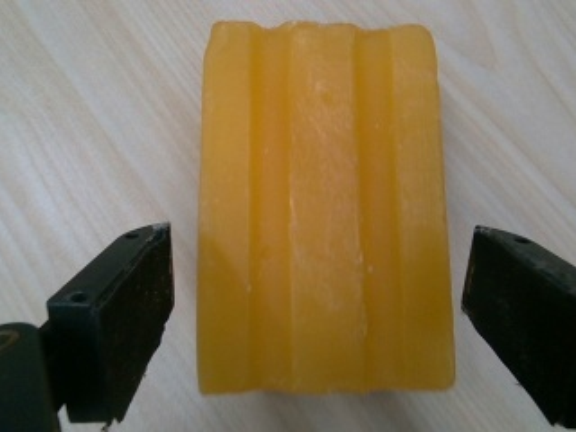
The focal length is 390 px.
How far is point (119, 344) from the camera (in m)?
0.069
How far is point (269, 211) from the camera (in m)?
0.112
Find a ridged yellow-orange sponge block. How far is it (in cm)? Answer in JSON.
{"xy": [323, 207], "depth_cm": 11.1}
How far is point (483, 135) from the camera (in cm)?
14.6
